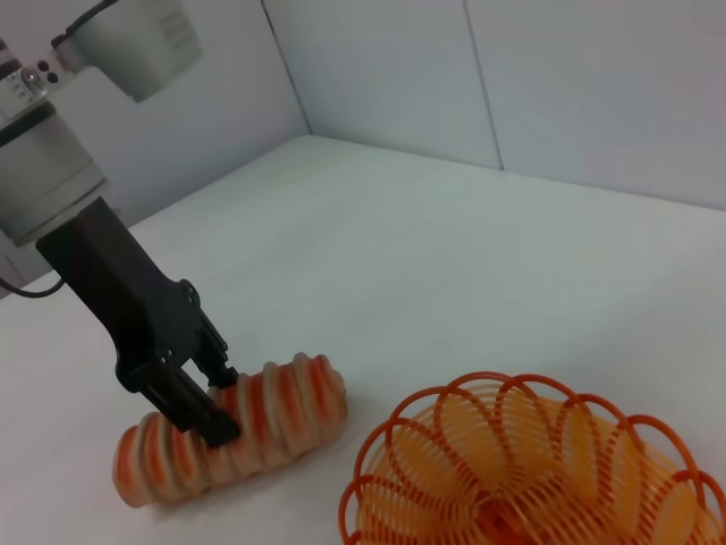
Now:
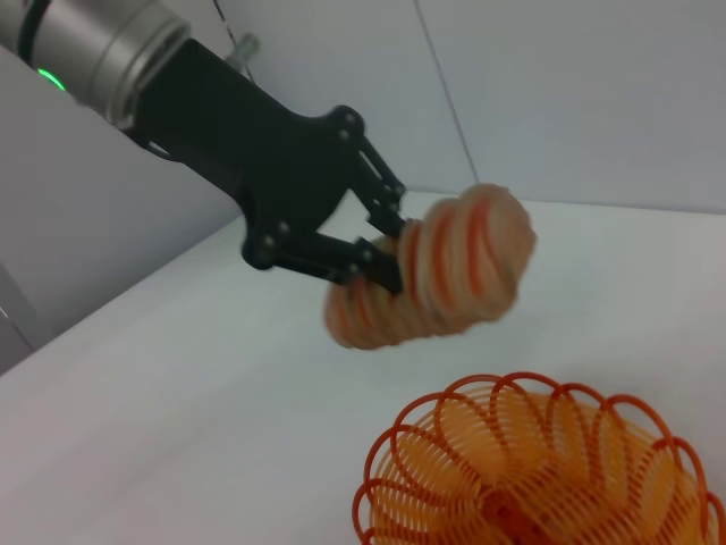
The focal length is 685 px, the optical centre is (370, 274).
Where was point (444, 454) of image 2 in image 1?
[441, 453]
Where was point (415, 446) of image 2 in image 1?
[411, 442]
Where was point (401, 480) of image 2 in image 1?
[393, 478]
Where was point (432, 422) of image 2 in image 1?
[432, 418]
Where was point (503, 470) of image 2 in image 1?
[503, 477]
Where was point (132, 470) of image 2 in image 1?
[111, 426]
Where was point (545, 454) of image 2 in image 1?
[550, 466]
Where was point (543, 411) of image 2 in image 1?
[554, 419]
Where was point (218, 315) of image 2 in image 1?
[215, 270]
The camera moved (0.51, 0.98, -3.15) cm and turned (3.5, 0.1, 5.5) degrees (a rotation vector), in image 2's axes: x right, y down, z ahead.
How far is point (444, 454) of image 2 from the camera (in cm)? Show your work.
Same point in image 1: (441, 453)
Lens distortion: small
Without the rotation = (441, 453) rotated by (-3.5, -0.1, -5.5) degrees = (460, 491)
Shift in y = 491 - 454 = 37 px
Pixels from centre = 491 - 274 = 217 px
Depth = (focal length * move down - pixels from centre * move ahead) / shift = (685 * 0.98 - 217 * (-3.15)) / 37 = (671.3 - (-683.55)) / 37 = 1354.85 / 37 = 36.6 cm
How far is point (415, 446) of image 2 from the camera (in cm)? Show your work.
Same point in image 1: (411, 442)
Lens distortion: small
Without the rotation = (411, 442) rotated by (-3.5, -0.1, -5.5) degrees = (429, 482)
Shift in y = 482 - 446 = 36 px
Pixels from centre = 482 - 274 = 208 px
Depth = (focal length * move down - pixels from centre * move ahead) / shift = (685 * 0.98 - 208 * (-3.15)) / 36 = (671.3 - (-655.2)) / 36 = 1326.5 / 36 = 36.8 cm
